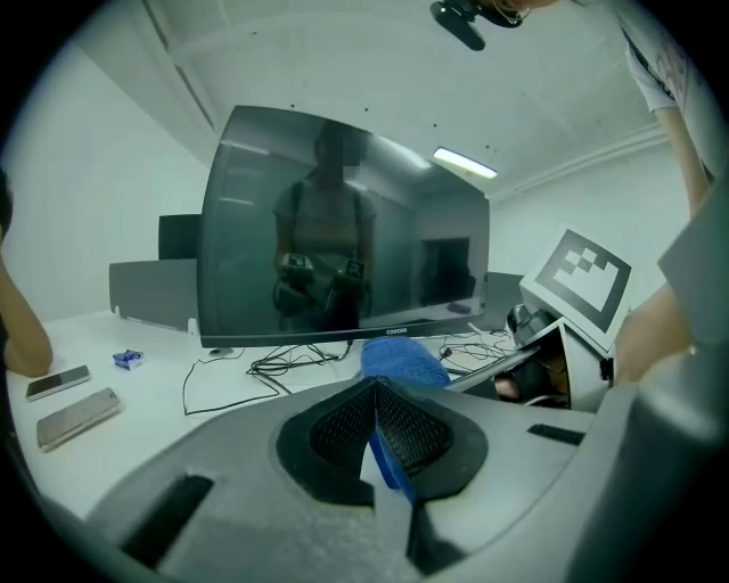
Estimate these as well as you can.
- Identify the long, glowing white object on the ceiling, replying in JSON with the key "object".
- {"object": "ceiling light"}
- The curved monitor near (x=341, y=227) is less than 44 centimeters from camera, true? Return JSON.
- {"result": true}
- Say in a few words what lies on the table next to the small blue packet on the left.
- two phones
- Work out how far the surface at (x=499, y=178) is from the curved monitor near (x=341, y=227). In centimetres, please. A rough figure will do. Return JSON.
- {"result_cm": 418}
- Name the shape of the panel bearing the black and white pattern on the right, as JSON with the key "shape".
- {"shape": "square"}
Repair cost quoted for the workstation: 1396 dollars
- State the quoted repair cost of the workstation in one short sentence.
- The quoted repair cost is 1396 dollars.
